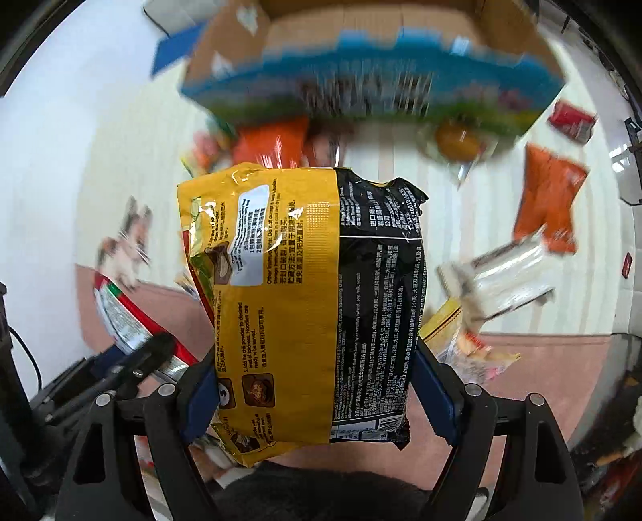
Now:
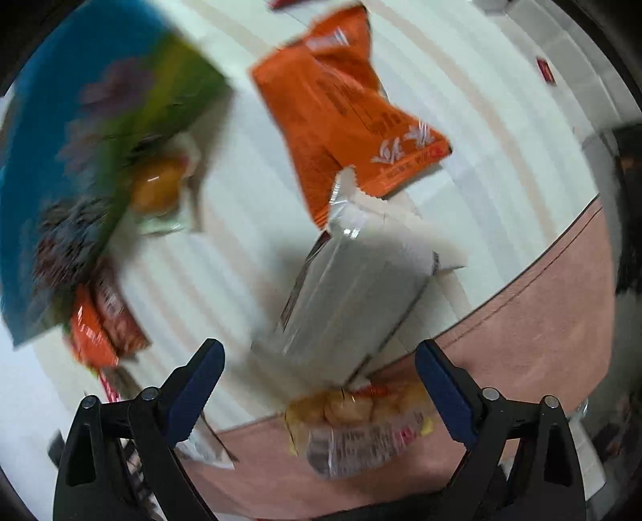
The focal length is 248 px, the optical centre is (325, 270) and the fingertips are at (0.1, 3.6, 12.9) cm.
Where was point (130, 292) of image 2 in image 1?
[351, 164]
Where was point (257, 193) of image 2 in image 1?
[499, 200]
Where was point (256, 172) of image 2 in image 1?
[504, 190]
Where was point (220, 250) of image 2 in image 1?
[460, 207]
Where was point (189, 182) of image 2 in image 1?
[476, 160]
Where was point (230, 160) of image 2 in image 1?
[497, 170]
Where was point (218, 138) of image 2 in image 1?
[496, 155]
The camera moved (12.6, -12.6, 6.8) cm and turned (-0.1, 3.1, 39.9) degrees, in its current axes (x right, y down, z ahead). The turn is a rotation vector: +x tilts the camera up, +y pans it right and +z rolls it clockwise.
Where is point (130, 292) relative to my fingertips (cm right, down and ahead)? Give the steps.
Match in image 1: (351, 164)
Lens distortion: too large to triangulate
Estimated depth ~ 18.7 cm
Right of the camera ~ -19.2 cm
Down from the camera ~ 2.2 cm
Offset = (right, down, depth) - fingertips = (-19.2, 2.2, 18.7) - (0.1, 3.6, 12.9) = (-19.3, -1.4, 5.8) cm
Would the fingertips close on that exact spot? no
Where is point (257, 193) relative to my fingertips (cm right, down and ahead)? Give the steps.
Match in image 1: (499, 200)
Lens distortion: too large to triangulate
Estimated depth ~ 14.5 cm
Right of the camera ~ -4.2 cm
Down from the camera ~ -4.8 cm
Offset = (right, down, depth) - fingertips = (-4.2, -4.8, 14.5) - (0.1, 3.6, 12.9) = (-4.3, -8.4, 1.6) cm
Would the fingertips close on that exact spot? no
